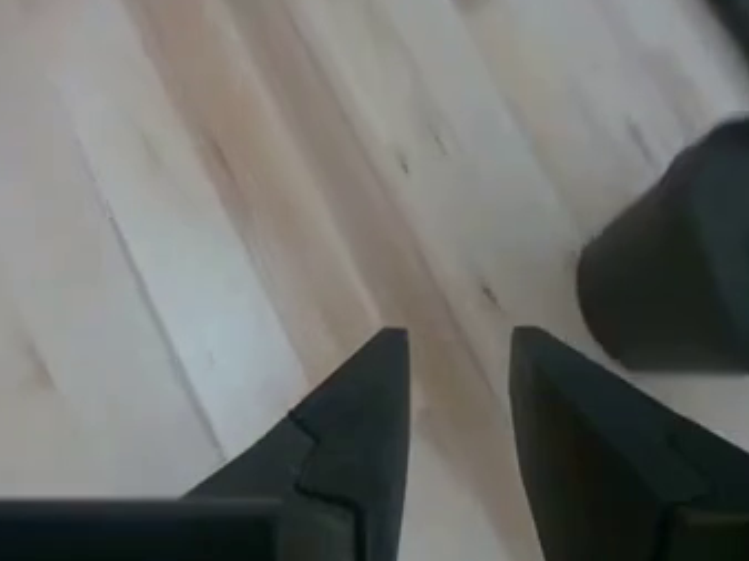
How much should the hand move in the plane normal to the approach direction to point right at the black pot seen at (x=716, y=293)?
right: 12.0 cm and down: 7.0 cm

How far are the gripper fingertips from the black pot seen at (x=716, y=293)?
21.8 cm

